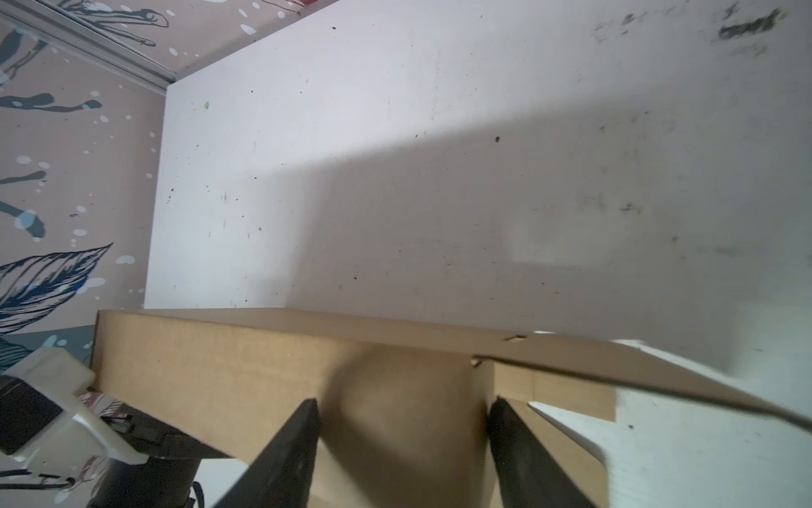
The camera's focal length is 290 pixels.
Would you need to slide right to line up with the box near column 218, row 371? No.
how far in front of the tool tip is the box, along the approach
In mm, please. Approximately 30 millimeters.
